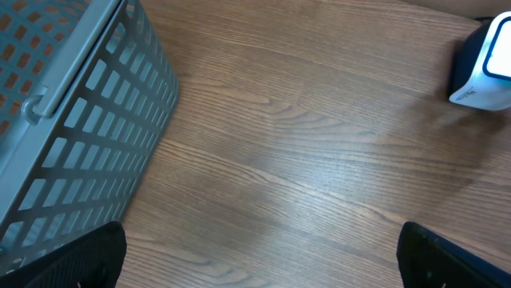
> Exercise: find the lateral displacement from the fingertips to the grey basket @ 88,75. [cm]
left by 13.1 centimeters
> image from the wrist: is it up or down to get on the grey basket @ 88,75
up
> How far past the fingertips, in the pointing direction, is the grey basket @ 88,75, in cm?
13.4 centimeters
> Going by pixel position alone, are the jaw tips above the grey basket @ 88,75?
no
